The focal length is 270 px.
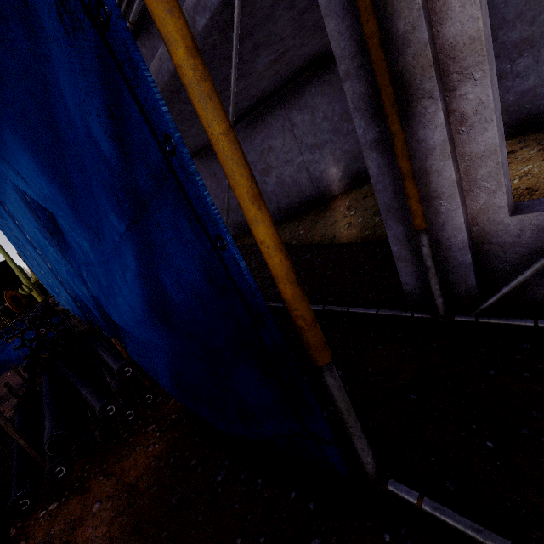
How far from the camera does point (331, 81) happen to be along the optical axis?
19.7 ft

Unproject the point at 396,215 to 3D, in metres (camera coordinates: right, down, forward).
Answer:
(1.10, -0.50, 2.40)

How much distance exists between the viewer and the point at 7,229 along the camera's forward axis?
34.2 ft

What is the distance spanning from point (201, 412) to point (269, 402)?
43.3 inches

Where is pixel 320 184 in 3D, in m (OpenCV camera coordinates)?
(1.35, -2.43, 7.52)

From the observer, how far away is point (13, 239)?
11422 millimetres

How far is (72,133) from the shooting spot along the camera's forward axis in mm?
1414

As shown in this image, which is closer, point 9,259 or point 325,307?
point 325,307

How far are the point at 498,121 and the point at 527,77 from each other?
390 centimetres

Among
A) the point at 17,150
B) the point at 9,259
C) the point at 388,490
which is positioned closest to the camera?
the point at 388,490

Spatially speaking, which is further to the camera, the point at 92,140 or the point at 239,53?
the point at 239,53

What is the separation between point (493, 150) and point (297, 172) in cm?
631

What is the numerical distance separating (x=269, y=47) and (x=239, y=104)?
2309 millimetres

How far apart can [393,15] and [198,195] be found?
187cm

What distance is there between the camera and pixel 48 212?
331cm

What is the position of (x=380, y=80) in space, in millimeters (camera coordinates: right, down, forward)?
(715, -1265, 1795)

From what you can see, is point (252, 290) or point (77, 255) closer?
point (252, 290)

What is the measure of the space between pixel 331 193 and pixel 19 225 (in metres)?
7.73

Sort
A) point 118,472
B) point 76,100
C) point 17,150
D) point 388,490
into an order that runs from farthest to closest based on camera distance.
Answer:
point 118,472 → point 17,150 → point 388,490 → point 76,100

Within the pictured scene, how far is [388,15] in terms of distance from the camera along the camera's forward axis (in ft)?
5.80

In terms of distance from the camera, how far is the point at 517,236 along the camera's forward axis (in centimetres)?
205

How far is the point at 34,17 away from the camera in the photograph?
1123 millimetres

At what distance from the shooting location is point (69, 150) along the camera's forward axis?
1.52 metres
